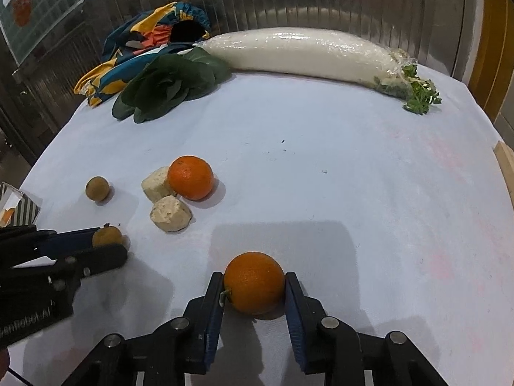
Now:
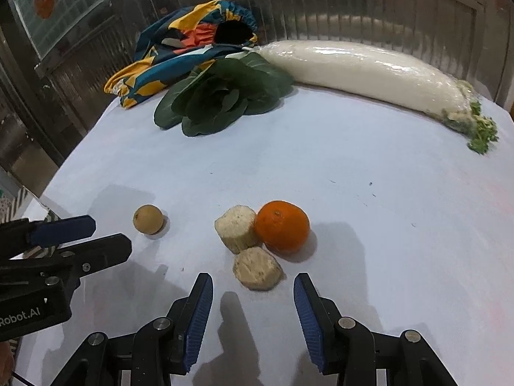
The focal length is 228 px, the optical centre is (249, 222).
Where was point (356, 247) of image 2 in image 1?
[263, 194]
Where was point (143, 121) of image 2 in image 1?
[104, 115]
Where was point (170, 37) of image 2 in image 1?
[133, 39]
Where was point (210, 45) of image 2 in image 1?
[165, 44]
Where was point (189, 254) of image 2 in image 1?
[125, 213]
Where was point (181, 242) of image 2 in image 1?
[120, 205]
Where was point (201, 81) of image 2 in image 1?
[145, 75]
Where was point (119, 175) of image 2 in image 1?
[80, 162]
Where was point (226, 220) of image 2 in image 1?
[150, 179]
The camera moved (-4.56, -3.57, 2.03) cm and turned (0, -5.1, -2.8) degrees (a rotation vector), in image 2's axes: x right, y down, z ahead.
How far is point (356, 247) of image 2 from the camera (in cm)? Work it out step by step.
In image 1: (263, 194)
Lens distortion: too large to triangulate
Estimated depth ≈ 13.9 cm
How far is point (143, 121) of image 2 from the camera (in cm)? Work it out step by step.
In image 1: (104, 115)
Lens distortion: too large to triangulate
Estimated depth ≈ 30.0 cm
